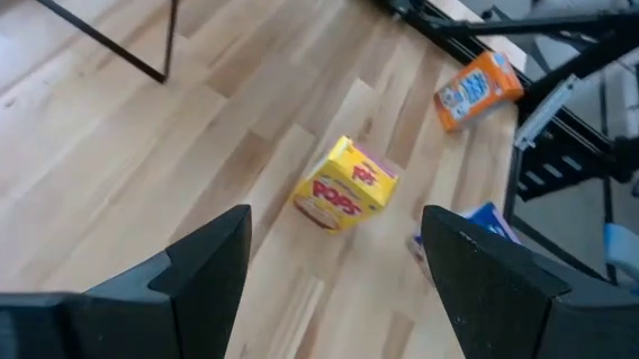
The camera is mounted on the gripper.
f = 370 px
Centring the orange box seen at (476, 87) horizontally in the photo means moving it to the left.
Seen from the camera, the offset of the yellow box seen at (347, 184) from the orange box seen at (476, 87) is 0.220 meters left, 0.135 meters down and 0.197 meters back.
